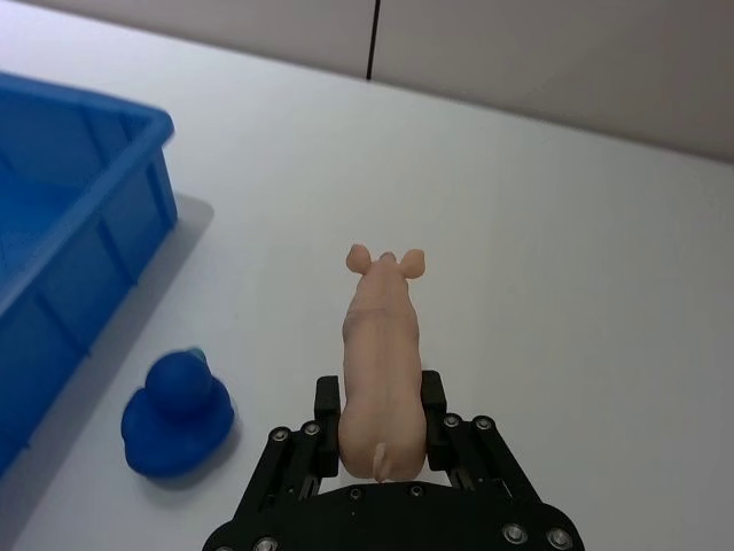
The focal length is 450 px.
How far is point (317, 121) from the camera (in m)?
0.39
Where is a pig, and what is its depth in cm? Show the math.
Location: (379, 357)
Edge pixels: (343, 363), (421, 363)
Apparent size = 421 − 343 = 78 px
Real size ≈ 2.8 cm
Depth = focal length × real size / apparent size = 450 × 2.8 / 78 = 16.2 cm
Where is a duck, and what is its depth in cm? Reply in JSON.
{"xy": [178, 414], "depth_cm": 18.7}
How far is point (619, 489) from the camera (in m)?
0.22
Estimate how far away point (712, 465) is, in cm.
23.8
